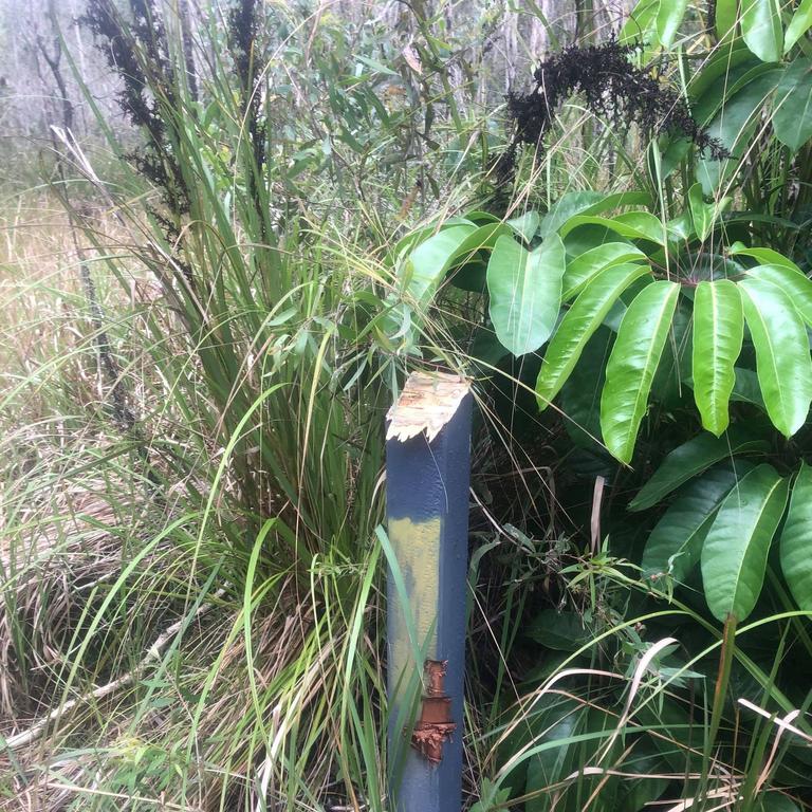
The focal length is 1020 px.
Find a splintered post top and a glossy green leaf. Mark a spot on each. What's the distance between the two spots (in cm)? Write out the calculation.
Splintered post top: at (426, 405), depth ≈ 124.4 cm
Glossy green leaf: at (634, 366), depth ≈ 127.8 cm
Gap in the image plane ≈ 26.7 cm
Depth gap = 127.8 − 124.4 = 3.4 cm
Distance = √(gap in the image plane² + depth gap²) = √(26.7² + 3.4²) = 26.9 cm
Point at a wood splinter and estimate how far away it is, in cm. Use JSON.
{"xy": [434, 714], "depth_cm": 127.1}
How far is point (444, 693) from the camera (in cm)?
128.1
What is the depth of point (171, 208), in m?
1.516
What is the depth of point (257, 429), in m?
1.530
